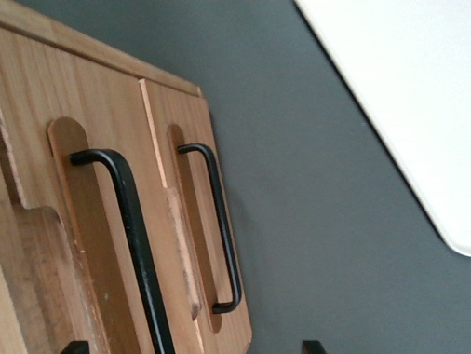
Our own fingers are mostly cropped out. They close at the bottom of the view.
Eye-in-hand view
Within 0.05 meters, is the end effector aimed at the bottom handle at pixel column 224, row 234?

Yes

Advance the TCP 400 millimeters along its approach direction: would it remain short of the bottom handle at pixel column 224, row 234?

No

